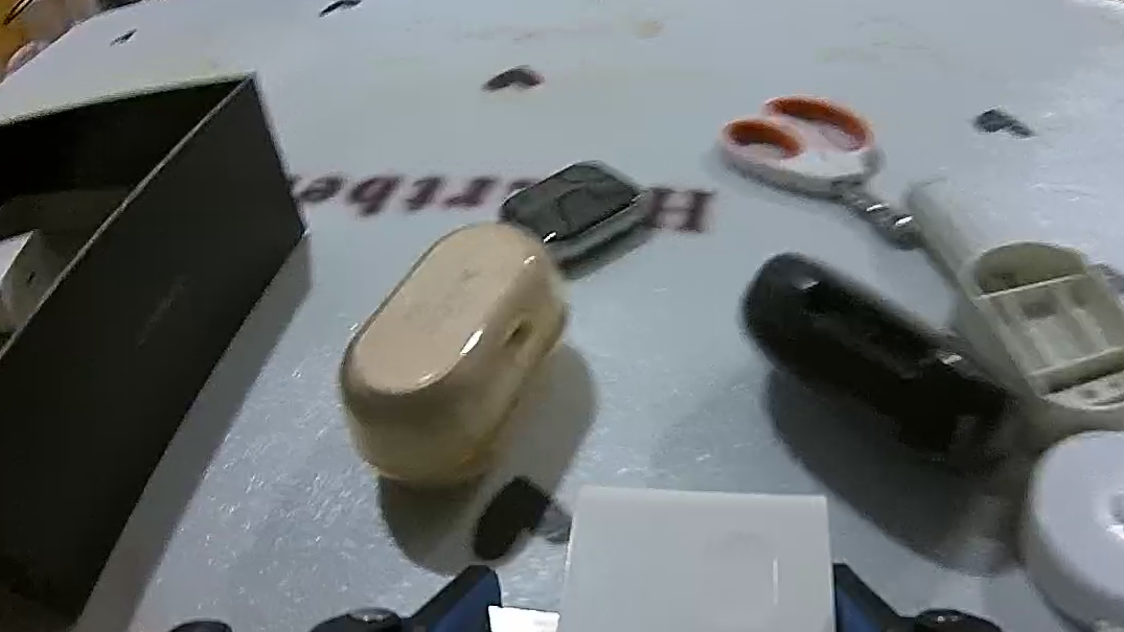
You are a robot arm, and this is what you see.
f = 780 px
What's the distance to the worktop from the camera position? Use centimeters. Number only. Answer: 41.9
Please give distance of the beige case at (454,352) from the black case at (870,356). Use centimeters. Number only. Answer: 9.5
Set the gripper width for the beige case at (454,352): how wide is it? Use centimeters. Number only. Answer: 4.3
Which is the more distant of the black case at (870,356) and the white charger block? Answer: black case
